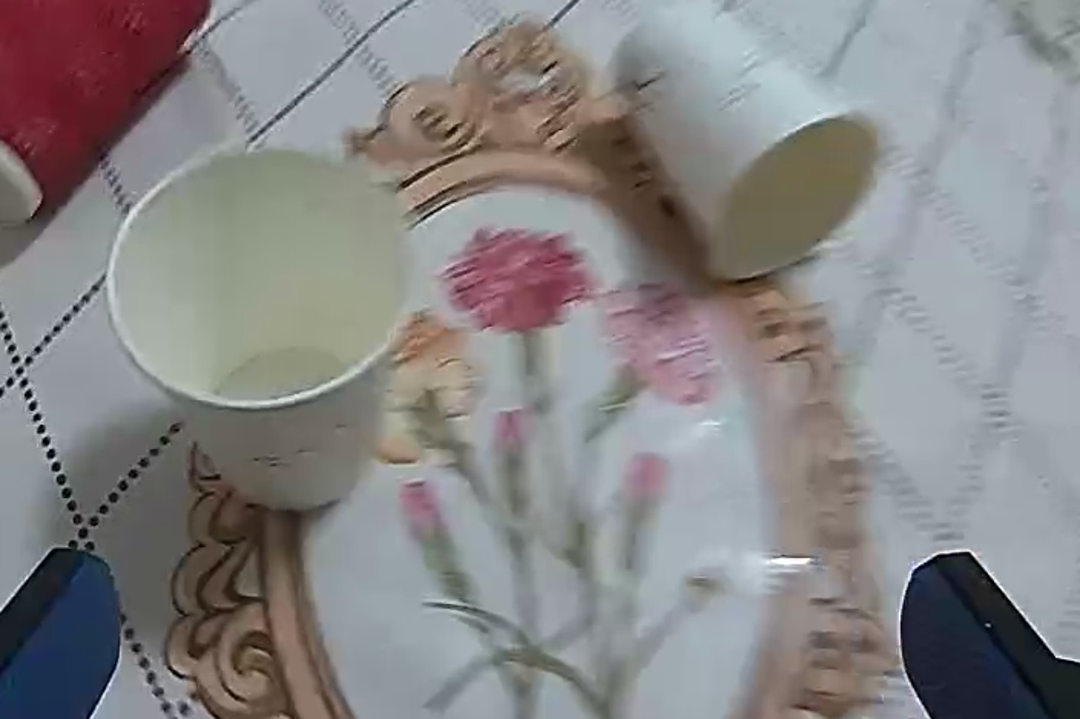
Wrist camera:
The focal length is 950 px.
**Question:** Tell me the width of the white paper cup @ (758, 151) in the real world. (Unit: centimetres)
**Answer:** 6.3

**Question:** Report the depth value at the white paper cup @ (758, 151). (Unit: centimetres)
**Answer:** 28.6

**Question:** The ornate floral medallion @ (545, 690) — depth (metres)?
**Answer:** 0.246

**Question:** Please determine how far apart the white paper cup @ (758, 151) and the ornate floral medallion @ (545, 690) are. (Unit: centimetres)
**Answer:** 17.4

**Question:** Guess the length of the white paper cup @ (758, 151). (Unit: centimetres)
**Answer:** 10.2

